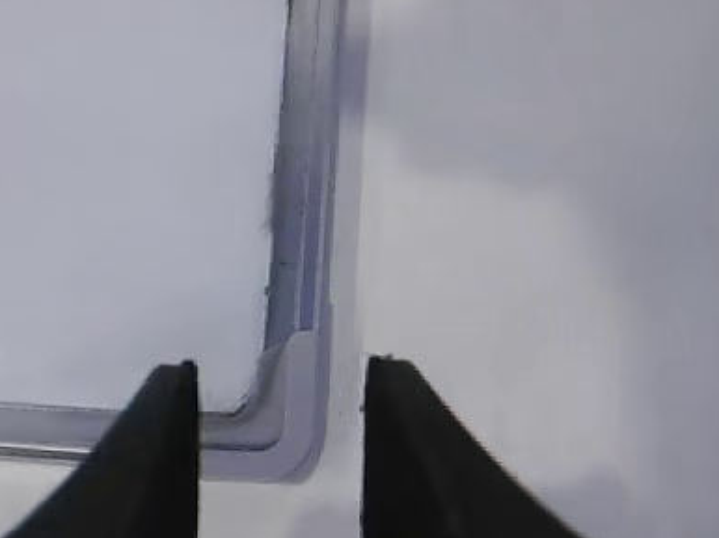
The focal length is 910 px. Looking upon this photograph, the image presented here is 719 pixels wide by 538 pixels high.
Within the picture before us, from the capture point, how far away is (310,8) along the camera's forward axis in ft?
1.088

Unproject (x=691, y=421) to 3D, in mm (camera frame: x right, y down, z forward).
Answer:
(107, 49, 312)

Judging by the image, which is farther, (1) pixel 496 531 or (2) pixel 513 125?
(2) pixel 513 125

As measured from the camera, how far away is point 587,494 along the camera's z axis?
306 mm

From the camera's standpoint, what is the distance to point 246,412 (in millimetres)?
294

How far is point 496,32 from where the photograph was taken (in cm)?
33.8

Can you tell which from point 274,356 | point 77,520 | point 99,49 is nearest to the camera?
point 77,520

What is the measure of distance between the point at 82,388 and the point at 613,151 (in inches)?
7.91

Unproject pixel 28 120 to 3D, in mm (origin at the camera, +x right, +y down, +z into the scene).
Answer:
(-120, -54, 324)

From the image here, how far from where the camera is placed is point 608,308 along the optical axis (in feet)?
1.047

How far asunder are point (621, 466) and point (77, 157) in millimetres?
212

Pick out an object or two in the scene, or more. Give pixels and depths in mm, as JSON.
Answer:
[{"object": "board", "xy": [94, 170], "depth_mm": 318}]

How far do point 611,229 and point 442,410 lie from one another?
23.5 centimetres

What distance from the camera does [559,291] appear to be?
32.0 cm

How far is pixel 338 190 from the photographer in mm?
326

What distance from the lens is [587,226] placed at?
0.325 metres

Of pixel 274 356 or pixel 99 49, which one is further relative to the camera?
pixel 99 49

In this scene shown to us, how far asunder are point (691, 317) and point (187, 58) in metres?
0.197
